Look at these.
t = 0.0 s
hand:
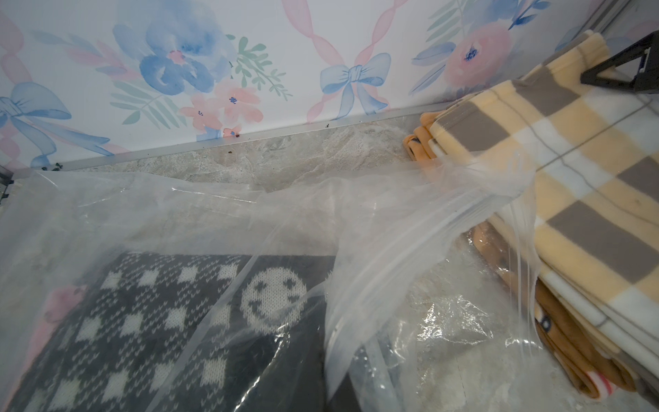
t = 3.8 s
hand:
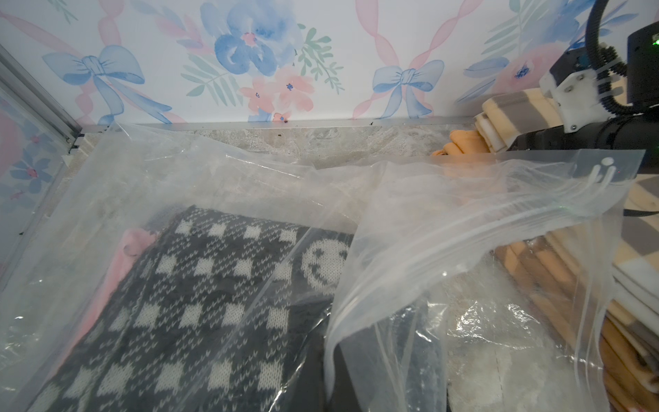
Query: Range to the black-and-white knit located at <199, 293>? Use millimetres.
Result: 212
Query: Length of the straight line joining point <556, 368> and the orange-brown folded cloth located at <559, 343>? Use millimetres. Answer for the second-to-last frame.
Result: 35
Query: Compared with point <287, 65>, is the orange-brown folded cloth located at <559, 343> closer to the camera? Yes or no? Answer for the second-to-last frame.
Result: yes
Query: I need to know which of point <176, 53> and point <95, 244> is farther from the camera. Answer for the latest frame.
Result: point <176, 53>
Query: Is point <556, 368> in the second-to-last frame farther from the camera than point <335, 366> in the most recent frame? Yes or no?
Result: yes
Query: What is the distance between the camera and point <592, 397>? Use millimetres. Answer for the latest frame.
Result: 298
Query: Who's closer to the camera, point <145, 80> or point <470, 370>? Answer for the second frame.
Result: point <470, 370>
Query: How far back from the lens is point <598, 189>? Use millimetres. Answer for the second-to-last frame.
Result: 315
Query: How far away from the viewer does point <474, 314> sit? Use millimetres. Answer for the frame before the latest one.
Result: 328
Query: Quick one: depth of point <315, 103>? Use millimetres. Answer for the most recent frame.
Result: 498
